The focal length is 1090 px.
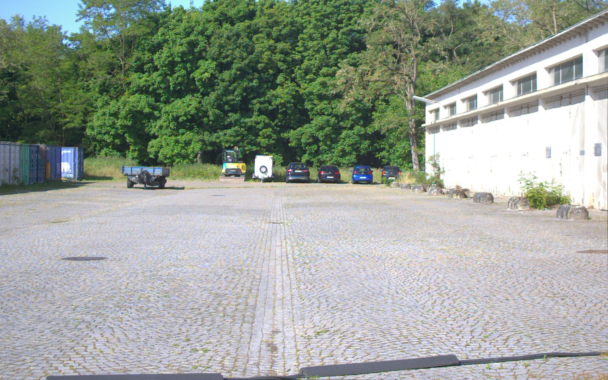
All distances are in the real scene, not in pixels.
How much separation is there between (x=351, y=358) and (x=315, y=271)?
6.72 meters

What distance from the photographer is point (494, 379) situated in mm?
7743

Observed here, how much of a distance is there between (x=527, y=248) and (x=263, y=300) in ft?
25.1

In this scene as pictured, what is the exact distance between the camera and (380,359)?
28.1 feet

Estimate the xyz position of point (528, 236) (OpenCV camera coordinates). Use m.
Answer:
(4.59, 1.01, 21.97)

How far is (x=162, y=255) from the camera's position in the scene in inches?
694

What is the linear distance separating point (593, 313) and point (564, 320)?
62cm

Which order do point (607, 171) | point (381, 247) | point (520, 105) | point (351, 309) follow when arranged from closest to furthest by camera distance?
point (351, 309)
point (381, 247)
point (607, 171)
point (520, 105)

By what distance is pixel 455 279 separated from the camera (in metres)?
14.1

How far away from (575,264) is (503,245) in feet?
12.3

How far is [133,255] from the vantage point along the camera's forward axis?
17531 millimetres

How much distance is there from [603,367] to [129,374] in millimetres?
3463

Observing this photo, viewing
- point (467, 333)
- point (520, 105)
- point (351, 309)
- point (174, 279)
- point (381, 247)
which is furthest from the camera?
point (520, 105)

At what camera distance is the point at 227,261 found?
55.4ft

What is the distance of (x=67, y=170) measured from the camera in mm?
76113

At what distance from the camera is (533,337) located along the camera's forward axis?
30.5 ft

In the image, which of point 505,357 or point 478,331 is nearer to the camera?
point 505,357

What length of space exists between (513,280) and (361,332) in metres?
4.26

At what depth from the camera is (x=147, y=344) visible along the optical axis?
8.99 m

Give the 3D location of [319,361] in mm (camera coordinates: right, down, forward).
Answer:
(137, 1381, 8588)

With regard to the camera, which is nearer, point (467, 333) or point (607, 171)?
point (467, 333)

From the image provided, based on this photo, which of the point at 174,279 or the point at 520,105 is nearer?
the point at 174,279

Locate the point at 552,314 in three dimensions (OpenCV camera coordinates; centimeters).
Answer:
(246, 126, 1069)
